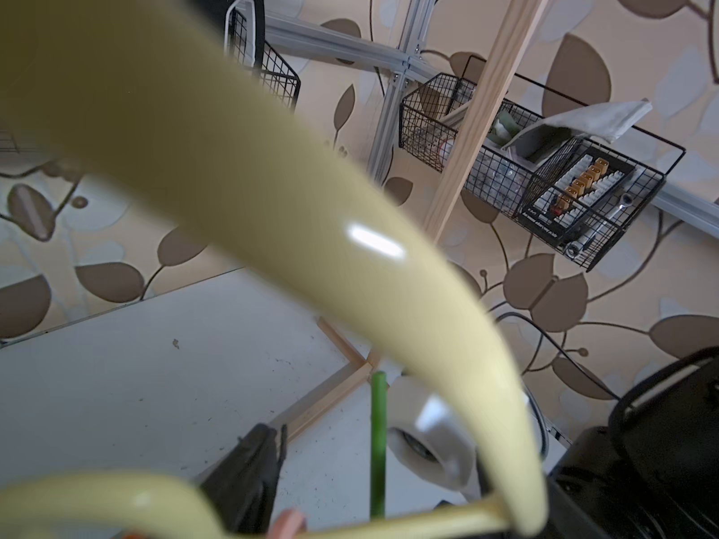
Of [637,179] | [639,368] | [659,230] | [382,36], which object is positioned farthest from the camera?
[382,36]

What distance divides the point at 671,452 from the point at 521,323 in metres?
0.545

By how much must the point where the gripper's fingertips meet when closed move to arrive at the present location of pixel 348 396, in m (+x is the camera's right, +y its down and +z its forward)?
(-0.023, 0.150, 0.412)

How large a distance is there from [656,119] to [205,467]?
0.742m

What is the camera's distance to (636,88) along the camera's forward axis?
394 mm

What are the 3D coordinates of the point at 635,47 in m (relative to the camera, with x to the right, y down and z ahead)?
(0.378, -0.285, 0.384)

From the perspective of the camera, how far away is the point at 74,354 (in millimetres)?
458

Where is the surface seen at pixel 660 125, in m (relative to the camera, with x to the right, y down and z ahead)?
(0.417, -0.186, 0.386)

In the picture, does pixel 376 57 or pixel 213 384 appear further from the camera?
pixel 376 57

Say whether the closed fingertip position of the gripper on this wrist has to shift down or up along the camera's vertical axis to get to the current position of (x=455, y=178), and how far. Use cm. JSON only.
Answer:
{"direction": "up", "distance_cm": 13.7}

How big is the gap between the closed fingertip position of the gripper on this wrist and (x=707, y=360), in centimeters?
15.8

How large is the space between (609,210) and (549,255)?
0.547 ft

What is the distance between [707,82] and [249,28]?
0.556 m

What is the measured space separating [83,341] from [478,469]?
0.597 metres

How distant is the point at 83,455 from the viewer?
380 millimetres

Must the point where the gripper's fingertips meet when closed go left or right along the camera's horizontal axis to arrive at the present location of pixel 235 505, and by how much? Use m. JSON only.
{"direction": "left", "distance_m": 0.034}

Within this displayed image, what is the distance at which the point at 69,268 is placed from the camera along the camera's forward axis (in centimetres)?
46.4

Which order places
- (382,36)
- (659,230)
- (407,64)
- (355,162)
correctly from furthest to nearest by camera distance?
(355,162)
(407,64)
(382,36)
(659,230)

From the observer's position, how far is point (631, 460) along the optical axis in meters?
0.132

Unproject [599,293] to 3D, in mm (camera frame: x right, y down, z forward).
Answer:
(426, 41, 504)

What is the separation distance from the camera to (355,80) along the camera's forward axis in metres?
0.600

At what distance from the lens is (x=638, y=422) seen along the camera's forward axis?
5.11 inches

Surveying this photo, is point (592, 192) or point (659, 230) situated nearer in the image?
point (592, 192)

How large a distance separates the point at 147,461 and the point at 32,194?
13.12 inches

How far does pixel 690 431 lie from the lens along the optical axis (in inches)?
4.58

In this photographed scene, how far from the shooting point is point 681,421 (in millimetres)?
119
